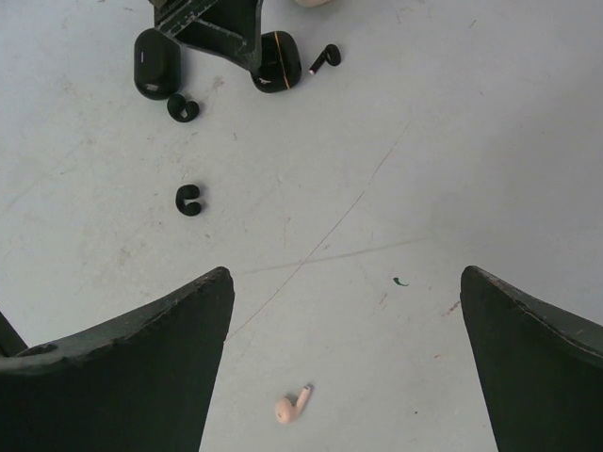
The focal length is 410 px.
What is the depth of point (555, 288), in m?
0.314
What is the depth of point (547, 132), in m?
0.339
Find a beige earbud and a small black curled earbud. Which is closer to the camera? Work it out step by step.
Beige earbud: at (288, 411), depth: about 30.0 cm
Small black curled earbud: at (183, 110), depth: about 35.7 cm
Compare the depths: 30.0 < 35.7
Answer: beige earbud
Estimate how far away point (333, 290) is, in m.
0.324
